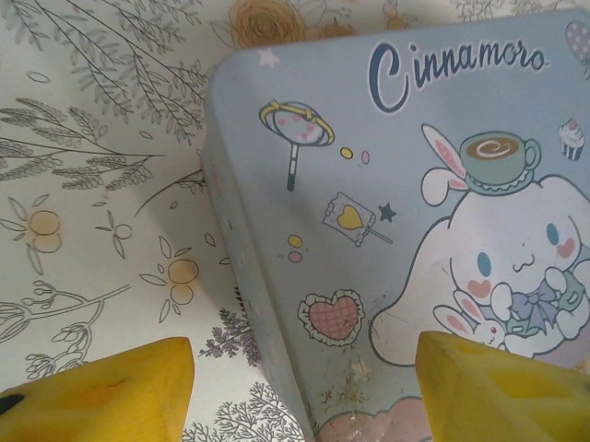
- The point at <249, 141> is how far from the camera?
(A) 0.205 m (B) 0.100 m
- B
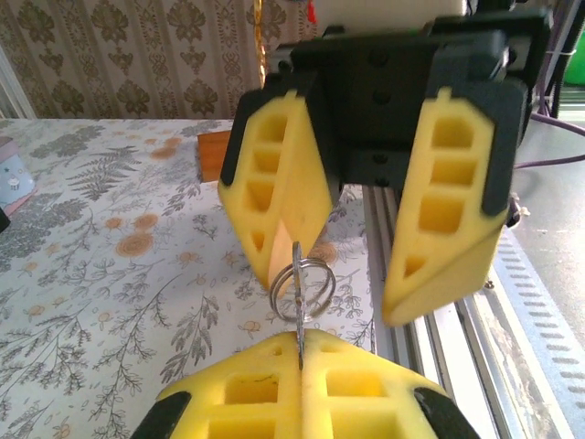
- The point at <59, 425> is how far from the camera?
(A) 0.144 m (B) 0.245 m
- B
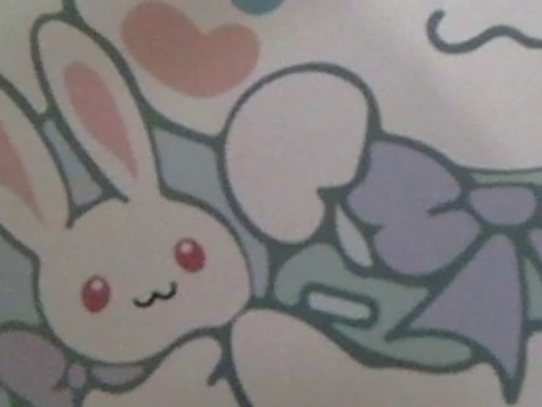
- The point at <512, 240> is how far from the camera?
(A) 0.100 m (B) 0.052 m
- B
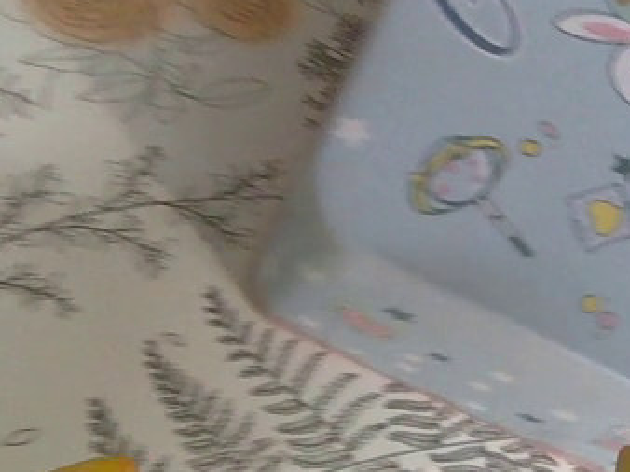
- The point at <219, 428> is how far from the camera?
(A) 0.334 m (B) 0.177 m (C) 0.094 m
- B
